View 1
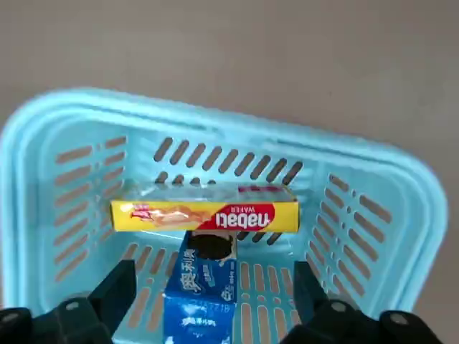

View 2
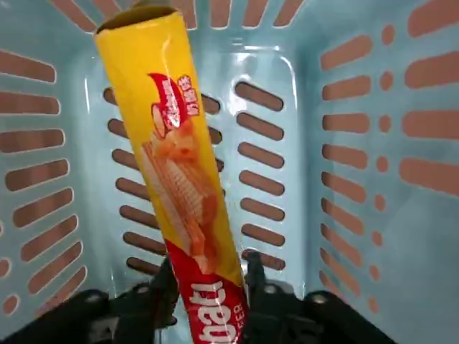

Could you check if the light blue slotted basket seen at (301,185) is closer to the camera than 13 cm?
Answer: No
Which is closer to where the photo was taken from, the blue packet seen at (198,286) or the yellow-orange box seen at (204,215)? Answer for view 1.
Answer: The blue packet
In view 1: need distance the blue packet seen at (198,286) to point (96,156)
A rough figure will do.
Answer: 16 cm
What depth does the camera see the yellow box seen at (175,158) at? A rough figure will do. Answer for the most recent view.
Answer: 10 cm
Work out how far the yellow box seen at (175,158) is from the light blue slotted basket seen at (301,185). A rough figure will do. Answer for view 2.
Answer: 14 cm
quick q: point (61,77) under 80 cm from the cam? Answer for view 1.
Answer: Yes
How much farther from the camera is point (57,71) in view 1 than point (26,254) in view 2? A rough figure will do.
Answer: 20 cm
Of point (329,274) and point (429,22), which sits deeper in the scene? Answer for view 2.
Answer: Point (329,274)
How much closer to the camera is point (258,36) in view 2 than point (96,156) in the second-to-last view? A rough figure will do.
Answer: 10 cm
